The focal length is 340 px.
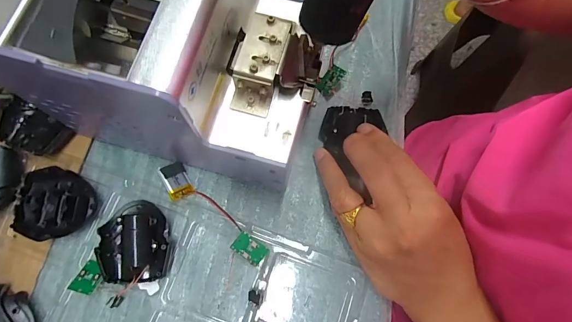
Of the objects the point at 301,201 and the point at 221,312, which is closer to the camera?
the point at 221,312

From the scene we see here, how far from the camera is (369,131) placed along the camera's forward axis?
0.27 metres

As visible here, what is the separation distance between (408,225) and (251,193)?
12.9 cm

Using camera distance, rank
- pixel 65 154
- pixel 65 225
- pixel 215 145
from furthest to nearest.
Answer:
1. pixel 65 154
2. pixel 65 225
3. pixel 215 145

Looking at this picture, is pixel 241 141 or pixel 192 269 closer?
pixel 241 141

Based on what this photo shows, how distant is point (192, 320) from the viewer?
25.5 cm

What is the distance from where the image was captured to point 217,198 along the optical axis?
285 mm

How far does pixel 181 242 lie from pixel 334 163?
0.14 meters

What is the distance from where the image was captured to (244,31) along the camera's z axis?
0.23m

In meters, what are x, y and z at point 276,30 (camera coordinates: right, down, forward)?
(-0.006, -0.081, 0.211)

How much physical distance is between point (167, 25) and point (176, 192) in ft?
0.49

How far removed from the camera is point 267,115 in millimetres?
220

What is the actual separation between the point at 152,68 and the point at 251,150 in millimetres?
80

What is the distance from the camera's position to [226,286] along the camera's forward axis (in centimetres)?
26.5

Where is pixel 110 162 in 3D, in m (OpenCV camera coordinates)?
(-0.149, 0.001, 0.288)

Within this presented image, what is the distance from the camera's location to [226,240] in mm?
275

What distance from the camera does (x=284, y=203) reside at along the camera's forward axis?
28.7 centimetres

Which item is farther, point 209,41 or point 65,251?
point 65,251

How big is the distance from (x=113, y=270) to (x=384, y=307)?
209 mm

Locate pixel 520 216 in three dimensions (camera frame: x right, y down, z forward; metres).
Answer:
(0.143, 0.033, 0.209)

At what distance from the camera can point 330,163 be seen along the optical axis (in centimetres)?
27.1

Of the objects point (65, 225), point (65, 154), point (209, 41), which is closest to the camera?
point (209, 41)

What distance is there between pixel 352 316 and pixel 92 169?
0.24m
